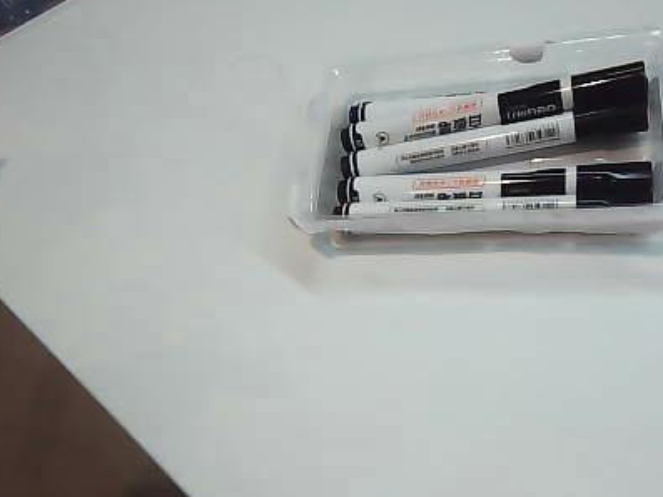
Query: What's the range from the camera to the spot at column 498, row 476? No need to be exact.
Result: 30 cm
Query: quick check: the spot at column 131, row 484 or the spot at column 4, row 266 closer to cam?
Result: the spot at column 131, row 484
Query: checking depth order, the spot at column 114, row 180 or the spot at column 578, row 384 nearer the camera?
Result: the spot at column 578, row 384
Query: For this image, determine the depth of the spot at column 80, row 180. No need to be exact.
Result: 45 cm
